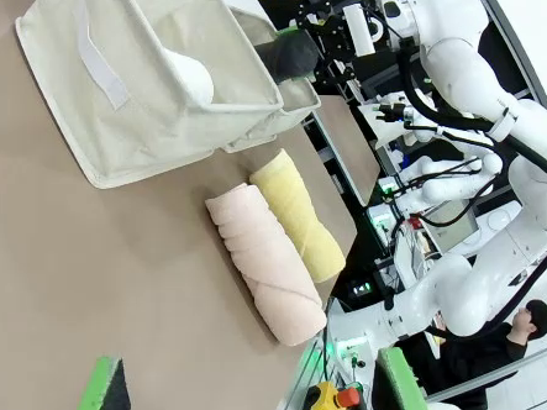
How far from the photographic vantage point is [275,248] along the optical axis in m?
0.548

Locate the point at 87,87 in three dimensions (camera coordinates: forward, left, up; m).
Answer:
(0.378, 0.169, 0.111)

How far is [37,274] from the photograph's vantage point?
0.303 m

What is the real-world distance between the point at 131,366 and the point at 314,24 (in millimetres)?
597

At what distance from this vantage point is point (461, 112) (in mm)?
693

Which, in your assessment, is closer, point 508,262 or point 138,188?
point 138,188

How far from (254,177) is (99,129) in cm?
35.3

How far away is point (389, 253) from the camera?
214.6cm

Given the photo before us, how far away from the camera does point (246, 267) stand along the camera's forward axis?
1.791 feet

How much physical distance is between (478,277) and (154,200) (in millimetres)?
769

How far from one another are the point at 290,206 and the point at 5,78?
1.518ft

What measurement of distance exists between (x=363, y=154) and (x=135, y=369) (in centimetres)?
231.1

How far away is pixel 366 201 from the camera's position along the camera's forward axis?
2156 millimetres

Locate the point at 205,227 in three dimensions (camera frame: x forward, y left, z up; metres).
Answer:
(0.545, 0.083, -0.028)

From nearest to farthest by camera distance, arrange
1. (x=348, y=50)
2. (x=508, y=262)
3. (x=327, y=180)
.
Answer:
(x=348, y=50), (x=508, y=262), (x=327, y=180)

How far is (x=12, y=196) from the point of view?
31.4 cm

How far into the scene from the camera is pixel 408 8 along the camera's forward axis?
0.638 meters

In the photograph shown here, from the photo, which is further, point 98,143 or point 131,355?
point 98,143

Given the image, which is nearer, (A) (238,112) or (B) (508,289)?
(A) (238,112)

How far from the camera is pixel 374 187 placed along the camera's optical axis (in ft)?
8.210

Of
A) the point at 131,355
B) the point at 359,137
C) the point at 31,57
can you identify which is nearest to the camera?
the point at 131,355

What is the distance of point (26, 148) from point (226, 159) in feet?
1.211

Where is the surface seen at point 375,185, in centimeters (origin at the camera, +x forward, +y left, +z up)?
(256.3, -59.5, 11.5)
